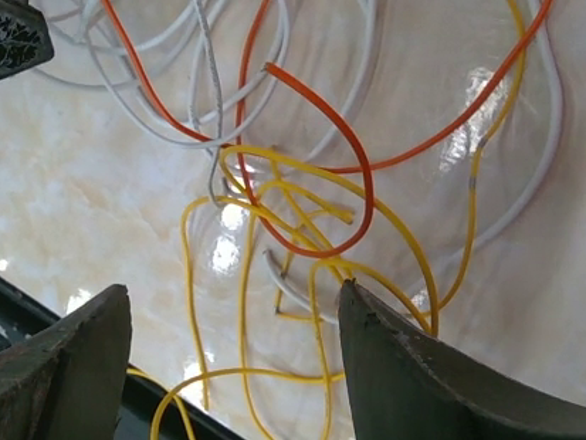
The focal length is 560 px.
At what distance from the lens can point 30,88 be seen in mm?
246

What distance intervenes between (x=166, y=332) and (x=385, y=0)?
0.494 feet

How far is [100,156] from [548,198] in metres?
0.17

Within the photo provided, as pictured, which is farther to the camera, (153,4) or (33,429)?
(153,4)

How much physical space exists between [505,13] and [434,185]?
51 millimetres

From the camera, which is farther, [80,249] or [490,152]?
[80,249]

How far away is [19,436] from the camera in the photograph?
0.231ft

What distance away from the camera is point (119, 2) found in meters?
0.21

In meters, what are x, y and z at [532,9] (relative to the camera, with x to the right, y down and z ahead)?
(0.063, -0.056, 0.152)

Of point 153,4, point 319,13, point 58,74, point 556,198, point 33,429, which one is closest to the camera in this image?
point 33,429

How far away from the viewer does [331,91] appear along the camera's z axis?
0.18 m

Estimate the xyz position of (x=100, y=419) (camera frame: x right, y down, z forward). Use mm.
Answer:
(-40, 41, 112)

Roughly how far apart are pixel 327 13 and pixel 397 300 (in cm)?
9.4

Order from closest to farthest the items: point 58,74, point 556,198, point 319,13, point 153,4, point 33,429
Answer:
point 33,429, point 556,198, point 319,13, point 153,4, point 58,74

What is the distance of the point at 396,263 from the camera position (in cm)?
17.9

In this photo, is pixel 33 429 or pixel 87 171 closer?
pixel 33 429

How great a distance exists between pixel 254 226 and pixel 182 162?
0.04m

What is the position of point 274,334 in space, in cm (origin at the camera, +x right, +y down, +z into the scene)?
(-0.7, 4.2, 20.4)

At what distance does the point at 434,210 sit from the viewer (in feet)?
0.56

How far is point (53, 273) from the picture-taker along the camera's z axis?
0.26 m

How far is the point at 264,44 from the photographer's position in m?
0.19

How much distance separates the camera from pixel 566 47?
0.15 meters

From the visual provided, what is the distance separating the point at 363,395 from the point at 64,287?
0.593ft
